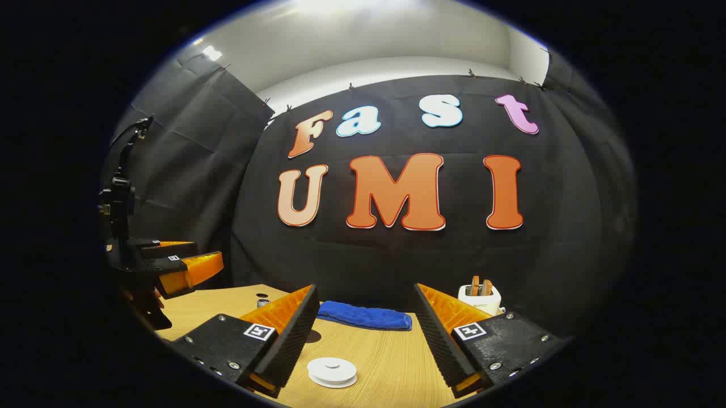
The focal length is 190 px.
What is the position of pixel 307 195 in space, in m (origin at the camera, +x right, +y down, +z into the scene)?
(-0.278, -0.071, 0.853)

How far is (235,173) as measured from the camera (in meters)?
0.992

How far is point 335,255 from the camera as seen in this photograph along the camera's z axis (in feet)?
2.396

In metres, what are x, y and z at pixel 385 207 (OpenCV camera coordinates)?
(0.082, -0.004, 0.692)

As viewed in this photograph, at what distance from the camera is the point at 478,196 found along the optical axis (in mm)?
547

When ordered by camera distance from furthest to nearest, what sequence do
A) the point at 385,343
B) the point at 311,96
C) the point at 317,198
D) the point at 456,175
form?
the point at 311,96
the point at 317,198
the point at 456,175
the point at 385,343

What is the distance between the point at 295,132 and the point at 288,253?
898 millimetres

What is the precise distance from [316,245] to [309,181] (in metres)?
0.362

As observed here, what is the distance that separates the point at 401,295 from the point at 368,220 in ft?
1.191

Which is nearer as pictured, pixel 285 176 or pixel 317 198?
pixel 317 198

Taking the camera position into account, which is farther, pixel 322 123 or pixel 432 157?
pixel 322 123

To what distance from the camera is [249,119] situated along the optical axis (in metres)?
1.128

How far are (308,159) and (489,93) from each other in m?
1.145

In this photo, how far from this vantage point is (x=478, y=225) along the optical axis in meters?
0.535

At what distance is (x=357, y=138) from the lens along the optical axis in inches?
33.35

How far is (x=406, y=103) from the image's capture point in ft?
2.712

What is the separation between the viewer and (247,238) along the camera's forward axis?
91.7cm

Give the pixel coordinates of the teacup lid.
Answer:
(332,371)
